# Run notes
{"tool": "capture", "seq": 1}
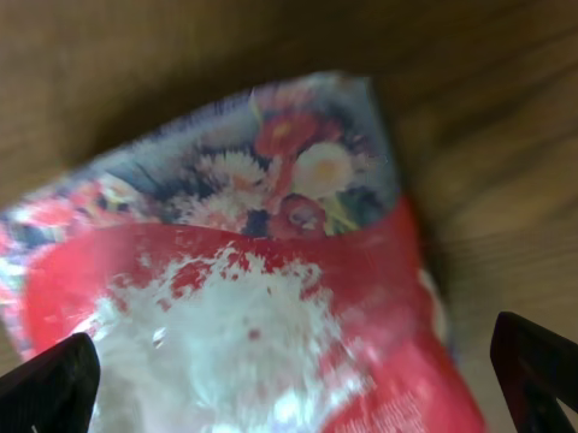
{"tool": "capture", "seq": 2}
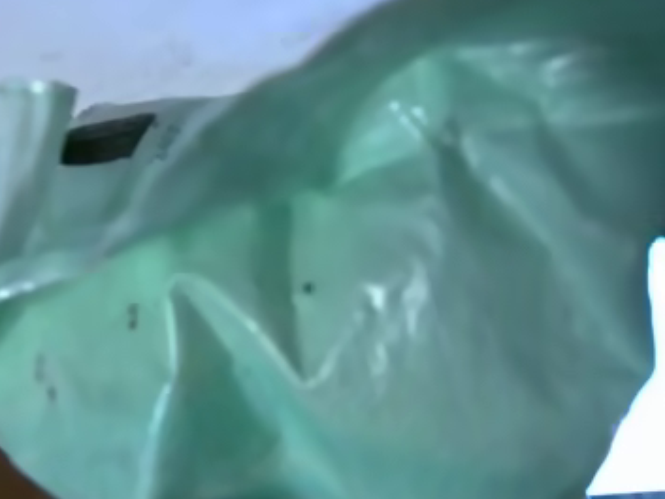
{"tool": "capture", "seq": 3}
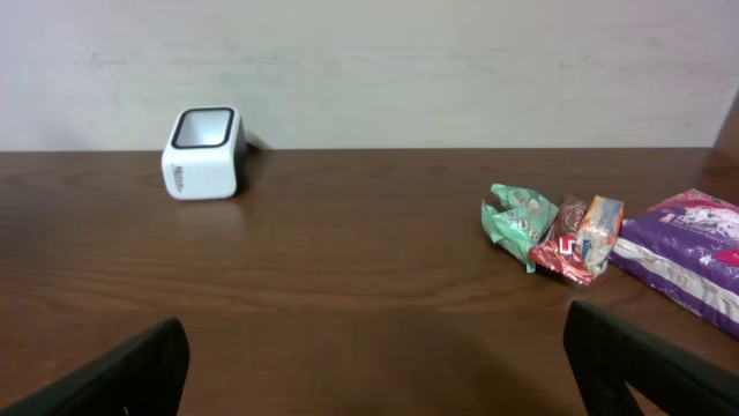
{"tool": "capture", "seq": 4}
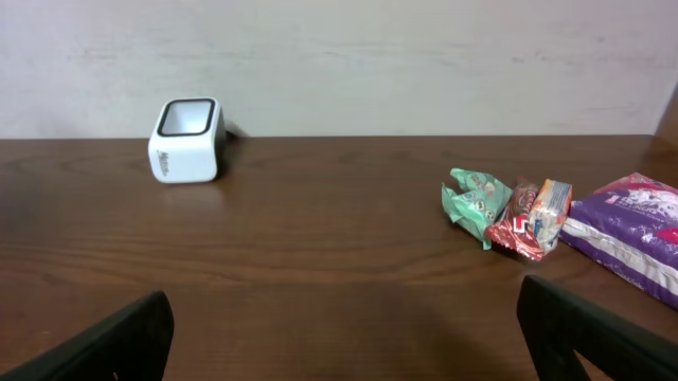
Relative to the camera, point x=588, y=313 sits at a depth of 7.1 cm.
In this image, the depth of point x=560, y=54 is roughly 53.0 cm.
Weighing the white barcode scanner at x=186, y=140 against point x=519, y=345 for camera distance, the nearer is point x=519, y=345.
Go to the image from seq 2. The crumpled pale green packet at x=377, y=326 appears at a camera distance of 7.8 cm.
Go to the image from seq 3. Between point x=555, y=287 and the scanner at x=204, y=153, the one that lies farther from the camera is the scanner at x=204, y=153.
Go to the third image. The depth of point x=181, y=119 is 49.3 cm.
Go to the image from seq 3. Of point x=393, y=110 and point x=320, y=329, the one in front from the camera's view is point x=320, y=329.
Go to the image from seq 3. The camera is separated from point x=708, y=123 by 57.7 cm.
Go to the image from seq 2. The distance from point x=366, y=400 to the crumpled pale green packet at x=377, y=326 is 1.0 cm.
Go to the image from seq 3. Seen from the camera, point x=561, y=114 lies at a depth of 57.2 cm.
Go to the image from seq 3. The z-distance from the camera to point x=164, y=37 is 53.4 cm.
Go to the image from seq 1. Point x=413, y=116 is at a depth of 14.1 cm.
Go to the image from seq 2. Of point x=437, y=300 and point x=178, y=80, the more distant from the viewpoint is point x=178, y=80.
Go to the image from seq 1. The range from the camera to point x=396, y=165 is 14.5 cm.
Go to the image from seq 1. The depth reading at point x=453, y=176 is 14.4 cm.
